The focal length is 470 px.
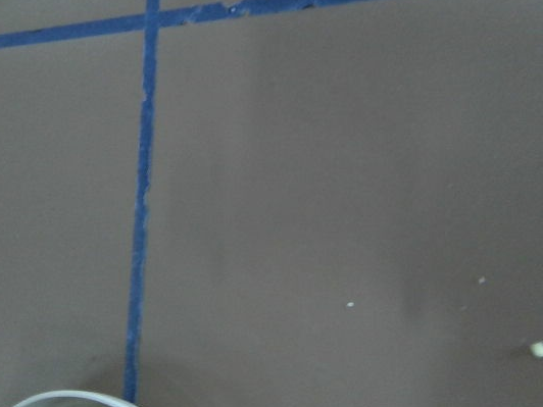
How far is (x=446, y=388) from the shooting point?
0.218 meters

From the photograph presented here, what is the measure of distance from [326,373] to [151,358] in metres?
0.105

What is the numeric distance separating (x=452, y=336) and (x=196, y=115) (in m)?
0.174

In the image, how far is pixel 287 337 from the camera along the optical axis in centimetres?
24.7

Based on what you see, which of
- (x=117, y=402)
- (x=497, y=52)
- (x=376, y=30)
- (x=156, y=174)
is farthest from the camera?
(x=156, y=174)

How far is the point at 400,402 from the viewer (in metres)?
0.226

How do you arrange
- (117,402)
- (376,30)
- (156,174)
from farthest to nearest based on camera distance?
(156,174)
(117,402)
(376,30)

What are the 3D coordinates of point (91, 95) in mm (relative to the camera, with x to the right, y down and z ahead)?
(-114, -69, 296)

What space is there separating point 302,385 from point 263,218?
0.087 metres

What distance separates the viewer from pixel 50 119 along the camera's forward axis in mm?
310

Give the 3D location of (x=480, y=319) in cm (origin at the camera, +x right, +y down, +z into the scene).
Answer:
(9.3, 5.2, 21.2)

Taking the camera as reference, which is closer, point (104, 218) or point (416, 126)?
point (416, 126)

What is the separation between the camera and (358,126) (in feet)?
0.763

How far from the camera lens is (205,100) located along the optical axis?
266 mm

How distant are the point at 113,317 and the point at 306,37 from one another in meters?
0.199

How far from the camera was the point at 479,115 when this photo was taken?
21.2 centimetres

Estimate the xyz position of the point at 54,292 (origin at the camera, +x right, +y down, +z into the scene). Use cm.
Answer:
(-14.1, 5.8, 30.7)

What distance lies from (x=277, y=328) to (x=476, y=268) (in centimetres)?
10.2

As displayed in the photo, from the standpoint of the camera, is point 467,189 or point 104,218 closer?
point 467,189

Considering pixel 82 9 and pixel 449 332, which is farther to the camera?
pixel 82 9

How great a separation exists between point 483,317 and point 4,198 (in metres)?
0.306

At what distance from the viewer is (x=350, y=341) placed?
235 mm

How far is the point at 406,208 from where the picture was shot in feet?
0.735
